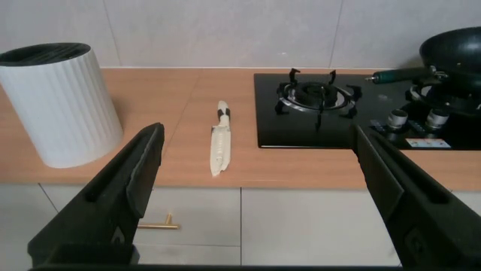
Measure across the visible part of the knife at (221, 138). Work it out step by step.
Physical span ≈ 4.1 cm
Edges: (211, 138), (231, 139)
Span in pixels = sqrt((231 - 211)^2 + (139 - 138)^2) = 20 px
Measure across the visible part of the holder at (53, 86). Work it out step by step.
Physical span ≈ 23.1 cm
Edges: (38, 45), (83, 164)
Span in pixels = sqrt((83 - 38)^2 + (164 - 45)^2) = 127 px
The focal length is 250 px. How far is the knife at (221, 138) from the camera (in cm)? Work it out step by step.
Depth = focal length * physical span / span in pixels = 250 * 4.1 / 20 = 51.2 cm
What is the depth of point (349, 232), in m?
0.587
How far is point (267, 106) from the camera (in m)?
0.647
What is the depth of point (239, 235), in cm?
61.5
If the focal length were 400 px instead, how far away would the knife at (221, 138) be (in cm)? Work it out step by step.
Depth = focal length * physical span / span in pixels = 400 * 4.1 / 20 = 82.0 cm
